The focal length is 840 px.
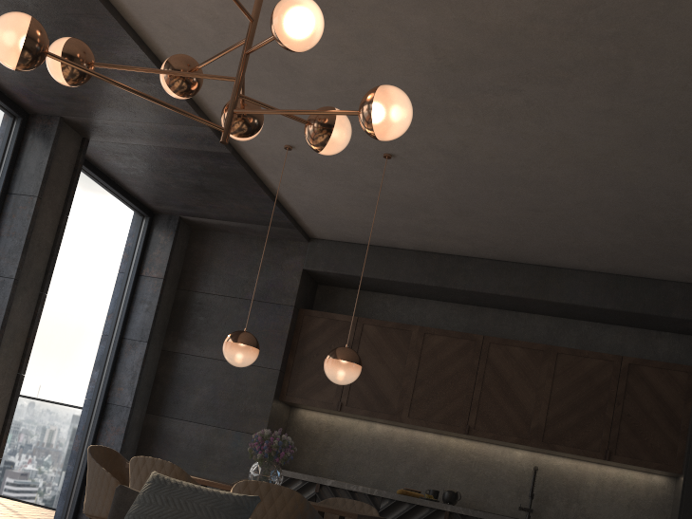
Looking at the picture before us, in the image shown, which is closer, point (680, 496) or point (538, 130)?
point (538, 130)

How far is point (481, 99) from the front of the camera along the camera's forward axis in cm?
463

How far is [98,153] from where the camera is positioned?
21.6 feet

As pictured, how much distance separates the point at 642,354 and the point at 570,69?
12.1 feet

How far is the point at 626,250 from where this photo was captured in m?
6.35

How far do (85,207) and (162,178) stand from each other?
677 millimetres

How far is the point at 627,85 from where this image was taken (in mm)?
4207

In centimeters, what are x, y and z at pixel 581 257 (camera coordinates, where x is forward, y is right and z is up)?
(670, 186, 1)

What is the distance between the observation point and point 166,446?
24.3 feet

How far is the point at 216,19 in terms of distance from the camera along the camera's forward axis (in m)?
4.41

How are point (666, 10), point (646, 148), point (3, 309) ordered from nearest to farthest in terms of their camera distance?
point (666, 10)
point (646, 148)
point (3, 309)

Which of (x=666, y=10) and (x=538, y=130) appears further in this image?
(x=538, y=130)

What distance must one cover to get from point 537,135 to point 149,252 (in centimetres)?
408

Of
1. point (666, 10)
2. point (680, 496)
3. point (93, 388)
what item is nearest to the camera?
point (666, 10)

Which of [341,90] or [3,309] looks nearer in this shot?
[341,90]

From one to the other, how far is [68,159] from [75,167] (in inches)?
3.4

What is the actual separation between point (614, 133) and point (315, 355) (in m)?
3.63

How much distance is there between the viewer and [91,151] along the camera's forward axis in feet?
21.5

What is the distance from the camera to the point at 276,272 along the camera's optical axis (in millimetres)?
7680

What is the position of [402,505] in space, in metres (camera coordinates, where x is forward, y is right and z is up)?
(6.65, 0.46, -1.99)

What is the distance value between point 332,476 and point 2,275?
11.1 feet

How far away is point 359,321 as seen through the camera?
24.5 feet

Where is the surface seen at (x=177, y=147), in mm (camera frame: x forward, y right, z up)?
(6102, -1203, 794)
